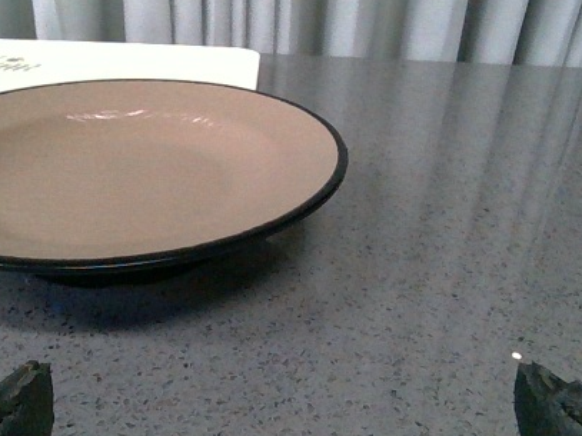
- If you want to line up with the plate @ [107, 176], is it a left or a right move?
- Left, I think.
- In gripper-forward terms, how far away is the plate @ [107, 176] from the tips?
- That'd be 21.0 cm.
